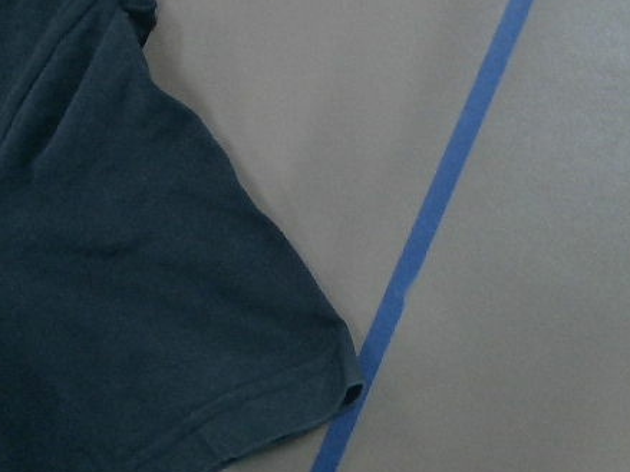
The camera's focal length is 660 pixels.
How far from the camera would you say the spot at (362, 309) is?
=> 280 millimetres
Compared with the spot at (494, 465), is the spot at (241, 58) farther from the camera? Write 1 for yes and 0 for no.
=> 1
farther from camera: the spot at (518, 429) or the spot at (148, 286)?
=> The spot at (148, 286)
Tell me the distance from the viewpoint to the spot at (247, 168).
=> 302 millimetres
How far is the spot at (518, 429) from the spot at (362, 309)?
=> 79 millimetres
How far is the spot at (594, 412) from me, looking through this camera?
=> 254 millimetres
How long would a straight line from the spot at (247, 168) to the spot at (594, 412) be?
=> 178 millimetres
